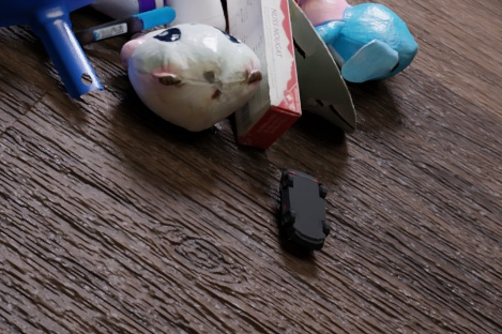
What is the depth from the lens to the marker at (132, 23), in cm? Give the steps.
Edge pixels: (79, 41), (175, 12)
Real size parallel to the image plane ≈ 10.7 cm
Size in pixels = √((175 − 79)² + (41 − 12)²) = 100 px
Focal length ≈ 980 px
Distance = focal length × real size / size in pixels = 980 × 10.7 / 100 = 104.9 cm
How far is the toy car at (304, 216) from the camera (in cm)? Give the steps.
Edge pixels: (303, 173), (303, 252)
Real size parallel to the image plane ≈ 7.5 cm
Size in pixels = 252 − 173 = 79 px
Distance = focal length × real size / size in pixels = 980 × 7.5 / 79 = 93.0 cm
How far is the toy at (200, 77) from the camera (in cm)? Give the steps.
Edge pixels: (126, 74), (262, 74)
Real size parallel to the image plane ≈ 13.9 cm
Size in pixels = 262 − 126 = 136 px
Distance = focal length × real size / size in pixels = 980 × 13.9 / 136 = 100.2 cm
